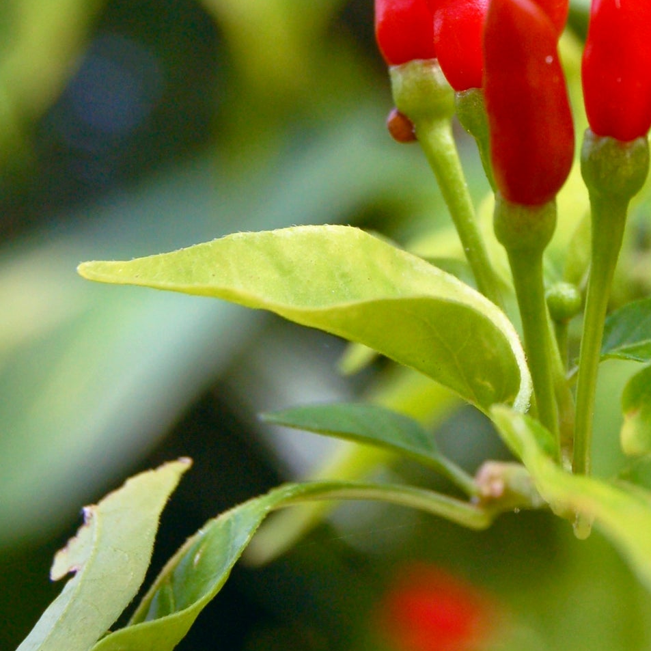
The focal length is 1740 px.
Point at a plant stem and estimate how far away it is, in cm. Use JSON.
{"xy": [606, 238], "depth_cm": 18.6}
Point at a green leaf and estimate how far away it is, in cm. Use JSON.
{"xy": [353, 300], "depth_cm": 17.1}
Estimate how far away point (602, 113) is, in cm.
18.2
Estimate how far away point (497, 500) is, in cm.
20.7
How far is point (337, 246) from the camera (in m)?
0.18
